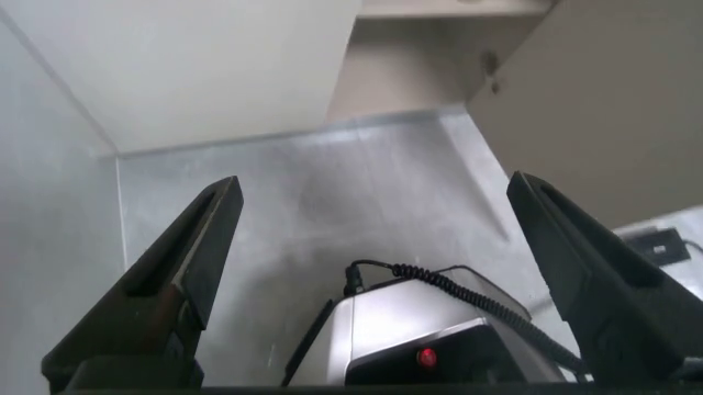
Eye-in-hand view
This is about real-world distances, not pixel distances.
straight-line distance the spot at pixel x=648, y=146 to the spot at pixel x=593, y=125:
9.1 cm
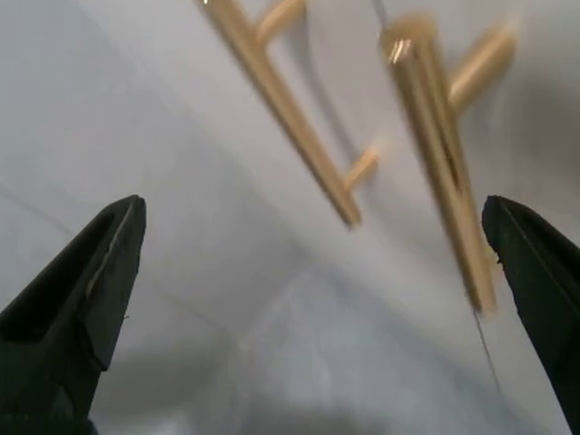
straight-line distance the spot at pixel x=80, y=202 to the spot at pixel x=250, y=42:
49.5 cm
